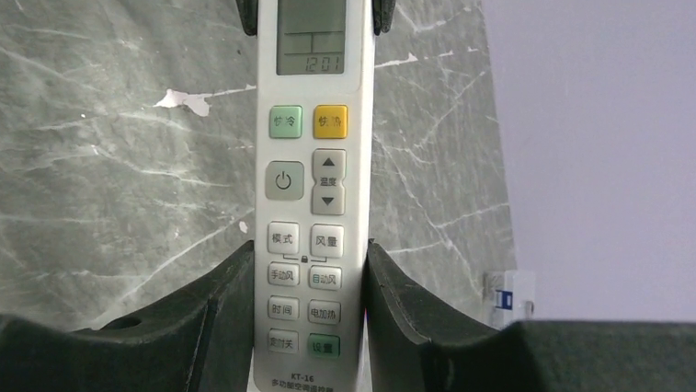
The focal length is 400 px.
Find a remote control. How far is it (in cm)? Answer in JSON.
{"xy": [316, 38], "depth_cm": 11.7}
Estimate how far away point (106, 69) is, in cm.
19.5
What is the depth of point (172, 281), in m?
0.219
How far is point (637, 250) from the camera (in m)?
0.613
